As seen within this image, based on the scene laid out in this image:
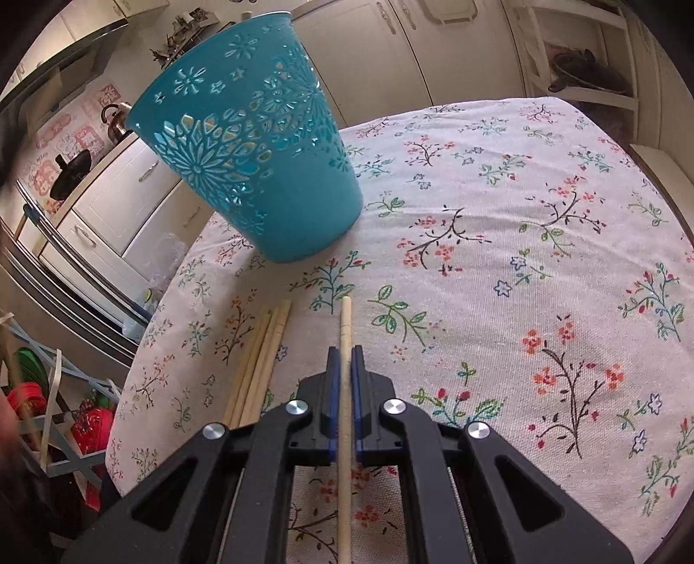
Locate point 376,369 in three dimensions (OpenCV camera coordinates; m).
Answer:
(0.014, 0.037, 0.123)

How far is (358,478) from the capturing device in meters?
0.09

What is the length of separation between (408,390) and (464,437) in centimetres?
4.7

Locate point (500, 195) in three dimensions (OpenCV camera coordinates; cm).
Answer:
(10.3, -6.4, 14.9)

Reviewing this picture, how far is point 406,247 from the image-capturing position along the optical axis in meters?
0.16

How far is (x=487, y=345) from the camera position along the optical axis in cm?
10.5

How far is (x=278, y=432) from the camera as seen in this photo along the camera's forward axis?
6.7 cm

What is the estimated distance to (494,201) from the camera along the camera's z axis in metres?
0.15

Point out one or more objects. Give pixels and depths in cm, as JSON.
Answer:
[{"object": "floral tablecloth", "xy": [499, 243], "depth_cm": 13.0}]

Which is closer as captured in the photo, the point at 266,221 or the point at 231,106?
the point at 231,106

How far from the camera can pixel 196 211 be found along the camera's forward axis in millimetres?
1148

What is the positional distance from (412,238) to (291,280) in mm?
88

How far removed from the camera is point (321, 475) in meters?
0.10

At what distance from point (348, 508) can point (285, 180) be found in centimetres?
17.1

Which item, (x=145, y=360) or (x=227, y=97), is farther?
(x=145, y=360)

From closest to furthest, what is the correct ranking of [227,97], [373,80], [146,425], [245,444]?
[245,444]
[227,97]
[146,425]
[373,80]

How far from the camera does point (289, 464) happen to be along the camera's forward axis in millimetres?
61

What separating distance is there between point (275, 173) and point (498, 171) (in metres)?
0.16
